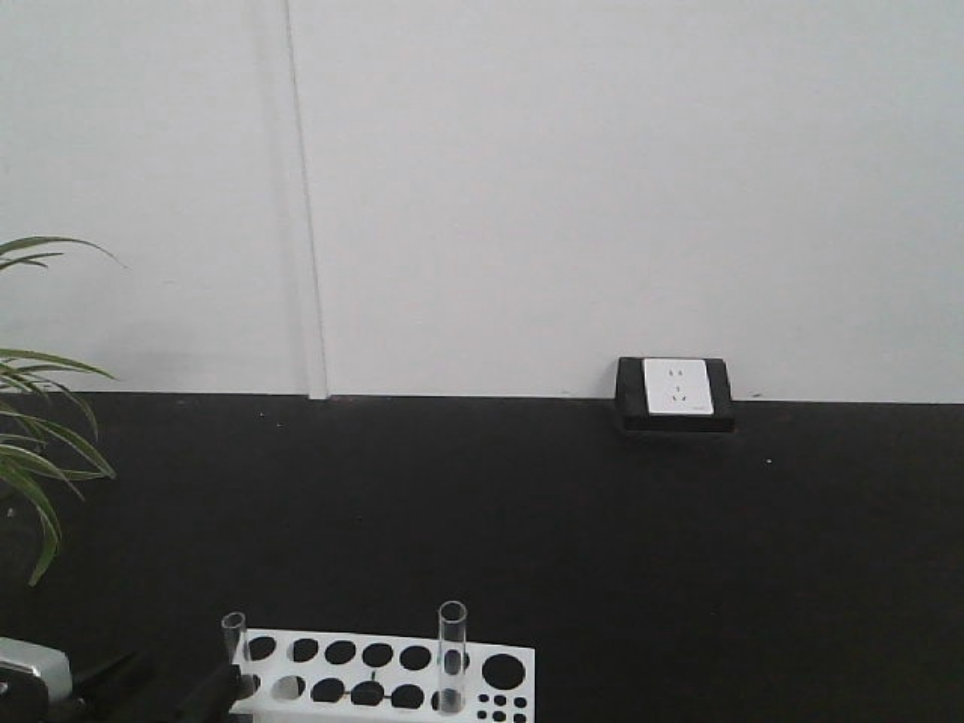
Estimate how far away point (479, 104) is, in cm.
91.6
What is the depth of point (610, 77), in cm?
90.1
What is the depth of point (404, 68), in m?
0.901
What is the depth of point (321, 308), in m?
1.028
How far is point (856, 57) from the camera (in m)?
0.881
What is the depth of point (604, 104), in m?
0.911
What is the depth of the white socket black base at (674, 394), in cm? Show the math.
Edge pixels: (674, 357), (674, 431)
True size ≈ 10.4 cm
Size in the image = 431 − 357 = 74 px
Focal length ≈ 740 px
Depth = focal length × true size / size in the image = 740 × 10.4 / 74 = 104.0 cm
